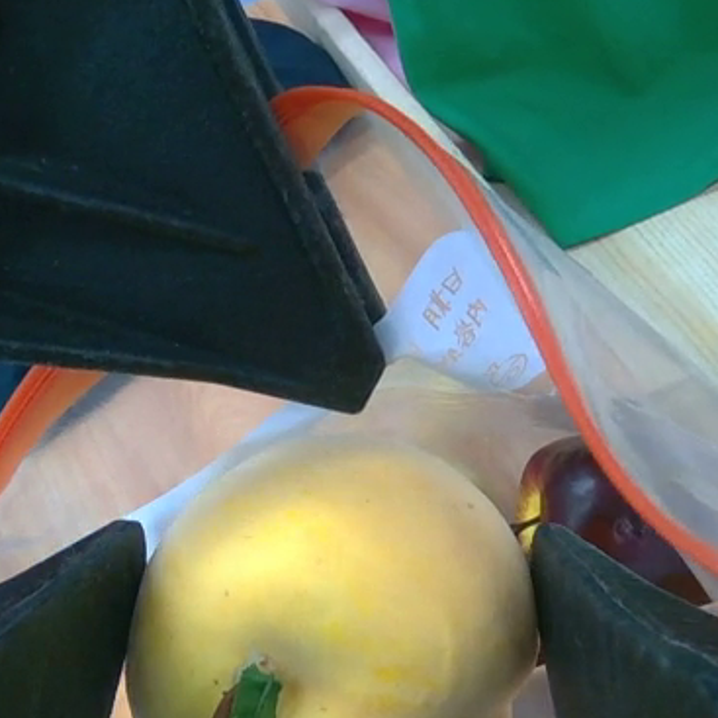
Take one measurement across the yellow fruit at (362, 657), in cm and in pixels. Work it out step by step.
True size: about 6.5 cm
Edges: (139, 602), (513, 695)
Apparent size = sqrt((513 - 139)^2 + (695 - 602)^2) = 385 px
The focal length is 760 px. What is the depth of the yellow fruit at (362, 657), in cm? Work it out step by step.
Depth = focal length * true size / apparent size = 760 * 6.5 / 385 = 12.8 cm
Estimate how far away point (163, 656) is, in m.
0.122
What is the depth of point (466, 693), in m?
0.120
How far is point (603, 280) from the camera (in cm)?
40.7
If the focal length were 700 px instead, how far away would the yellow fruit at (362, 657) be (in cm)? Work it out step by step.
Depth = focal length * true size / apparent size = 700 * 6.5 / 385 = 11.8 cm
